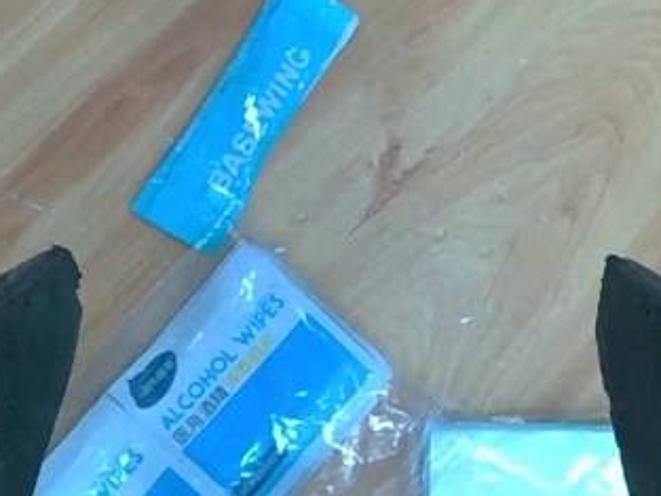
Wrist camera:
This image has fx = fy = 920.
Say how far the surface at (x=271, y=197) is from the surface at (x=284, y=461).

Roughly 67 millimetres.

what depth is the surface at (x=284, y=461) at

Roughly 231 millimetres.

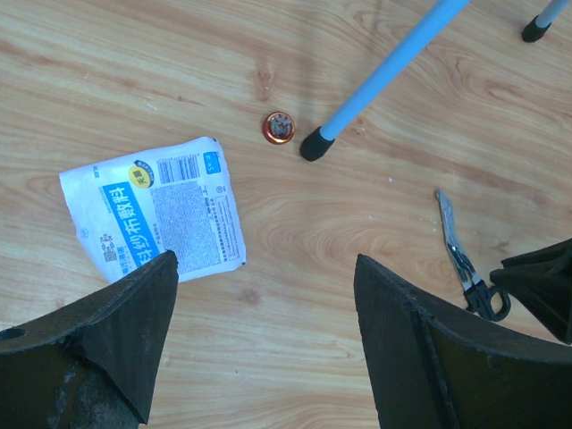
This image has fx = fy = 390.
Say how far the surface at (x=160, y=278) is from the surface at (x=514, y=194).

Roughly 395 millimetres.

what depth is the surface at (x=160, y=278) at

Roughly 124 millimetres.

